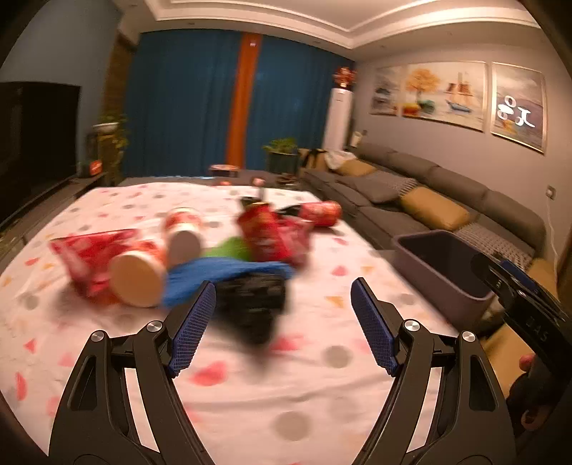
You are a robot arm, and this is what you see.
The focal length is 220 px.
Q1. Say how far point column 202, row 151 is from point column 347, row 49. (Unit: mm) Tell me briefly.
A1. As the crow flies, point column 202, row 151 to point column 347, row 49 is 2827 mm.

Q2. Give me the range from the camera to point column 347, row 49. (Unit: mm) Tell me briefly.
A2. The camera is separated from point column 347, row 49 by 2464 mm.

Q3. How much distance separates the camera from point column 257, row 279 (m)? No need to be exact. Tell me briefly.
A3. The distance between the lens and point column 257, row 279 is 0.21 m.

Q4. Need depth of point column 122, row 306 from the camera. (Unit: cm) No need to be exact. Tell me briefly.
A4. Relative to the camera, point column 122, row 306 sits at a depth of 20 cm.

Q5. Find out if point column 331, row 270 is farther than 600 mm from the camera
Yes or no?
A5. no

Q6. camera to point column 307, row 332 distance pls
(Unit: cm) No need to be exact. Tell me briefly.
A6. Point column 307, row 332 lies at roughly 23 cm from the camera.

